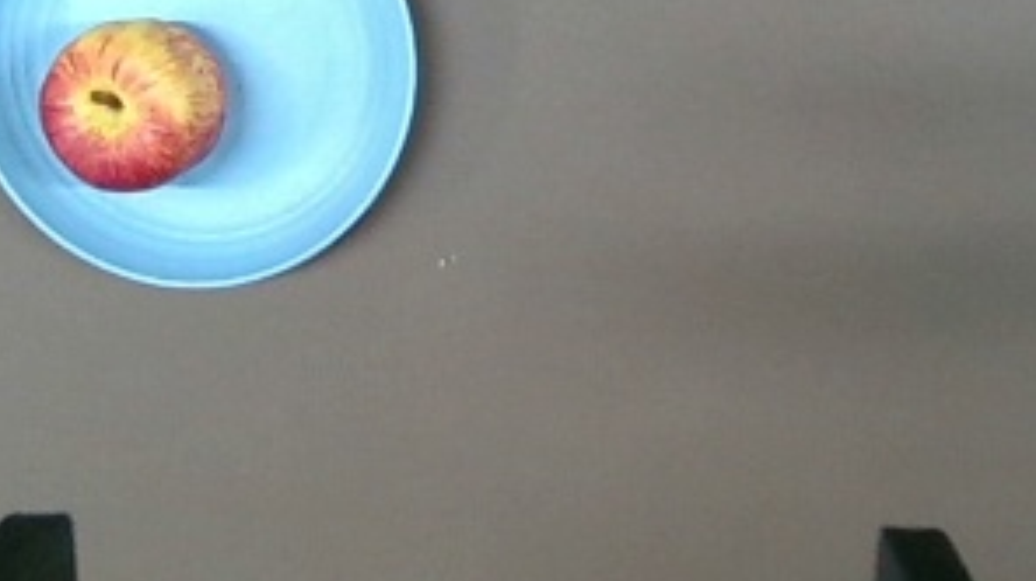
### More than 200 mm wide: is that true of the apple at (x=134, y=110)? Reply YES or NO.
NO

### Estimate depth: the plate at (x=309, y=26). Measure in mm. Leave out the unit.
607

